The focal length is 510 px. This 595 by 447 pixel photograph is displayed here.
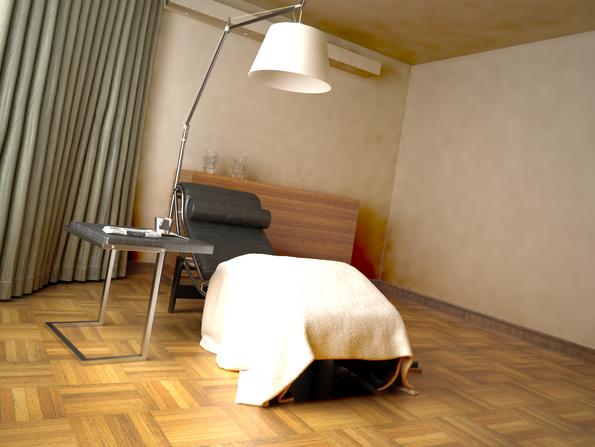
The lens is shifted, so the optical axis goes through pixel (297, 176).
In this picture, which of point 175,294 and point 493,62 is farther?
point 493,62

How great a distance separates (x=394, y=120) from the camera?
559 centimetres

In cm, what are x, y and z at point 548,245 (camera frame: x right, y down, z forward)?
(198, 53, 404)

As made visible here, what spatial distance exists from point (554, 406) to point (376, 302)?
1.07 m

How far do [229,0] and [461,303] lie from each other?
11.1ft

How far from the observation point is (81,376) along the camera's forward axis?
6.43ft

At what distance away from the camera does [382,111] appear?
18.0 ft

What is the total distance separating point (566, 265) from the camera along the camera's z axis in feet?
12.8

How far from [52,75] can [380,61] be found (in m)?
3.47

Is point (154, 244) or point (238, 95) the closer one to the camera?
point (154, 244)

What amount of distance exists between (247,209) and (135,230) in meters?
1.08

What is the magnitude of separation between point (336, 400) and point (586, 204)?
8.96ft

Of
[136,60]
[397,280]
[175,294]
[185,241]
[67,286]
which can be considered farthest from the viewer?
[397,280]

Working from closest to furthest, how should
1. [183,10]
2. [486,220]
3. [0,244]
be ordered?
[0,244] → [183,10] → [486,220]

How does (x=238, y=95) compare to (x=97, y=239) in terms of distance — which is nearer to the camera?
(x=97, y=239)

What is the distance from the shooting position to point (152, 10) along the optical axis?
3879mm

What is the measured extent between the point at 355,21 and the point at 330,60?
1.51 feet

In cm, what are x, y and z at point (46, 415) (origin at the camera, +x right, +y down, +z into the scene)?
(-79, 75, 161)

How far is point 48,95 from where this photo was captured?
291 centimetres

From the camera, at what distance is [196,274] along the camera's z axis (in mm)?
3994

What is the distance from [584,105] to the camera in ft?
13.1

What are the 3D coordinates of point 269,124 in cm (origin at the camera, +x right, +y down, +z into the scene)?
(-26, -49, 478)

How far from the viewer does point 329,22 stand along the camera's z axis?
4.77 metres
